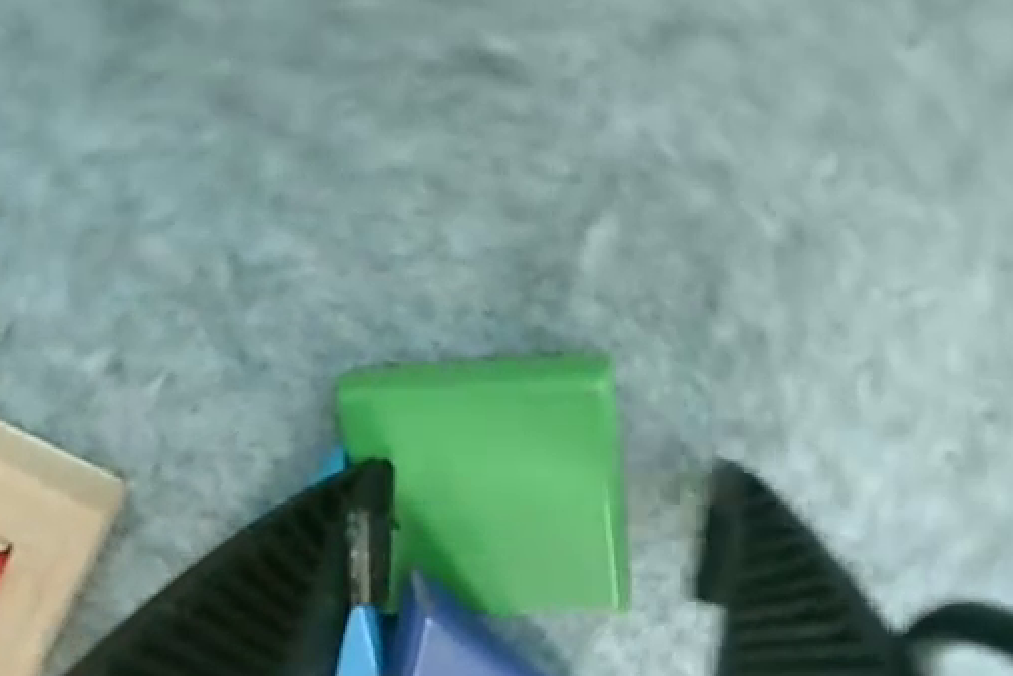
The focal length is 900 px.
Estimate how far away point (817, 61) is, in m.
0.101
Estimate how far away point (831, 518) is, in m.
0.122
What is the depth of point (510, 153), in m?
0.105
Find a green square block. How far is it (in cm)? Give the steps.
Position in the image: (500, 448)
Edges: (397, 493), (622, 479)
Span in the image = sqrt((622 - 397)^2 + (493 - 479)^2) = 225 px
Real span ≈ 2.8 cm
Distance = focal length * real span / span in the image = 900 * 2.8 / 225 = 11.2 cm
